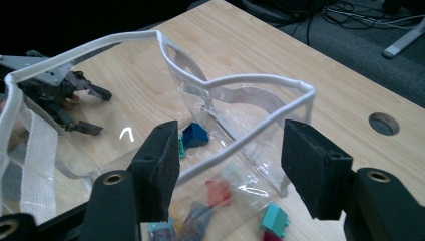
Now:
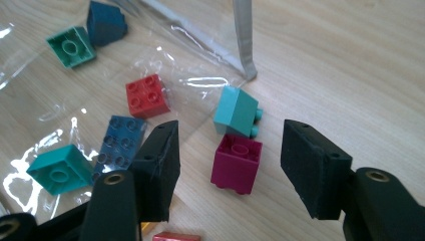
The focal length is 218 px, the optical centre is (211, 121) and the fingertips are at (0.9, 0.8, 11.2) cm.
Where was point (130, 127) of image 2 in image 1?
[205, 212]
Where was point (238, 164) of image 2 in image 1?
out of view
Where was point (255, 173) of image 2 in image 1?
out of view
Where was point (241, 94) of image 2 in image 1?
[279, 210]
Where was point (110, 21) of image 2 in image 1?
[201, 137]
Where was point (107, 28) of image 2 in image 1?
[198, 140]
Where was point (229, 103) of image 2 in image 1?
[272, 214]
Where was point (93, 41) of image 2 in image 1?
[185, 144]
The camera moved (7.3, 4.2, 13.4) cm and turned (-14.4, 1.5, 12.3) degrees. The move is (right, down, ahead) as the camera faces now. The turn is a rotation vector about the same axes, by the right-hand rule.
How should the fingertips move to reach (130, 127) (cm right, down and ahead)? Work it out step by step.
Match in image 1: (205, 212)
Lens distortion: small
Without the rotation = (205, 212) rotated by (14.4, -1.5, -12.3) degrees = (212, 153)
Shift in x = 212 − 130 = 82 px
Pixels from centre = 212 − 211 = 1 px
Depth = (focal length × move right − pixels from centre × move ahead) ÷ shift = (218 × 7.3 − 1 × 13.4) ÷ 82 = (1591.4 − 13.4) ÷ 82 = 1578 ÷ 82 = 19.2 cm
Right of the camera = (x − centre x) × depth ÷ focal length = (130 − 211) × 19.2 ÷ 218 = -7.1 cm
Down from the camera = (y − centre y) × depth ÷ focal length = (127 − 121) × 19.2 ÷ 218 = 0.5 cm
From the fingertips = (right, down, depth) − fingertips = (-7.1, 0.5, 19.2) − (0.9, 0.8, 11.2) = (-8.0, -0.3, 8.0) cm
Between the fingers? no
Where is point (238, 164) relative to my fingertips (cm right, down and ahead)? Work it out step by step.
Match in image 1: out of view, so can't triangulate
Estimated depth ≈ 15.0 cm
Right of the camera = (x − centre x) × depth ÷ focal length = (238 − 211) × 15.0 ÷ 218 = 1.9 cm
Down from the camera = (y − centre y) × depth ÷ focal length = (164 − 121) × 15.0 ÷ 218 = 3.0 cm
From the fingertips = (right, down, depth) − fingertips = (1.9, 3.0, 15.0) − (0.9, 0.8, 11.2) = (1.0, 2.2, 3.8) cm
Between the fingers? no
